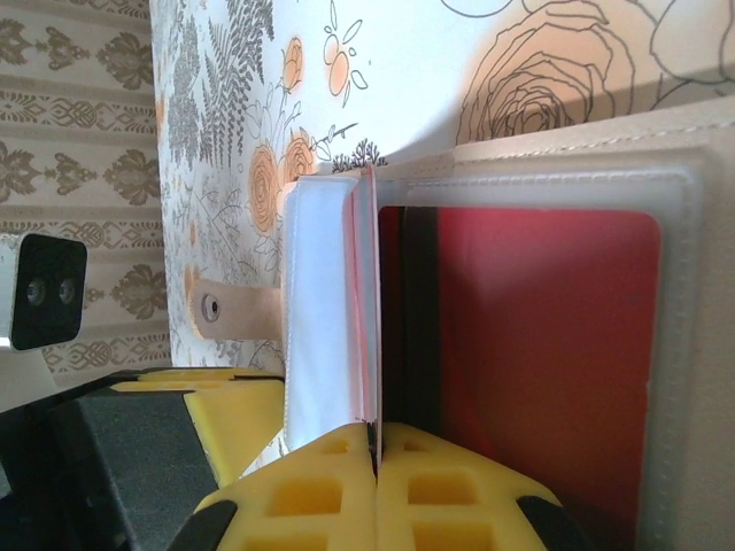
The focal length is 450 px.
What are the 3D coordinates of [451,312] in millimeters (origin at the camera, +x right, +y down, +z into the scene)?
(16, 8, 91)

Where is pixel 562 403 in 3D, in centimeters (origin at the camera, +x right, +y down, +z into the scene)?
(3.0, 2.0, 7.1)

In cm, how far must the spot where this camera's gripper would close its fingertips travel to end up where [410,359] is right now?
2.1

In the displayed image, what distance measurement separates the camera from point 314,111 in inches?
5.96

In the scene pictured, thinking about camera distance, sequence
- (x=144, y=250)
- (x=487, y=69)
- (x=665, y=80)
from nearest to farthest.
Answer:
(x=665, y=80) → (x=487, y=69) → (x=144, y=250)

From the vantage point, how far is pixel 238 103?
0.226m

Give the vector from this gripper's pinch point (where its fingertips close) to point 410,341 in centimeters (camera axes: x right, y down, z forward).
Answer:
(0.8, -2.0, 1.0)

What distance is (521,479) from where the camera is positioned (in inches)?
2.62

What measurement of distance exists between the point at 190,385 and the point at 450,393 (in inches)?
4.33

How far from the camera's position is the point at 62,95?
511 mm

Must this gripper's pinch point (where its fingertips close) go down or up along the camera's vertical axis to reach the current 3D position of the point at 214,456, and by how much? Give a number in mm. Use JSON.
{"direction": "down", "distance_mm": 24}

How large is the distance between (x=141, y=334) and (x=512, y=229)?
57.3 centimetres

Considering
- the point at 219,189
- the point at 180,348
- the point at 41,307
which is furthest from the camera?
the point at 180,348

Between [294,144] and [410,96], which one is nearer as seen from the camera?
[410,96]

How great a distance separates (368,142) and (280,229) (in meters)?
0.073

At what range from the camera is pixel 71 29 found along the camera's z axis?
0.515m

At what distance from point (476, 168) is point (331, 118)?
0.073m

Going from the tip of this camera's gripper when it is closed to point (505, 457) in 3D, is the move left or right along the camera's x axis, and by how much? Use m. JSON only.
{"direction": "right", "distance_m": 0.023}

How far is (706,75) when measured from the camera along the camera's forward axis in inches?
2.17

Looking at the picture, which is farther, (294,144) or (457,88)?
(294,144)

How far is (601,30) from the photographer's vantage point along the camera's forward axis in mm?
66

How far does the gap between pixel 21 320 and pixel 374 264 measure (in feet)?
0.445

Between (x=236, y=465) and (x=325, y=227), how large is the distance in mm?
88

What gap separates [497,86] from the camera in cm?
8.3

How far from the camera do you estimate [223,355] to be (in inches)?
11.32

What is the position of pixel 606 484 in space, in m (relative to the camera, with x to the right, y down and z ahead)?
(0.035, 0.031, 0.066)

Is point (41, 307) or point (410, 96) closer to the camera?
point (410, 96)
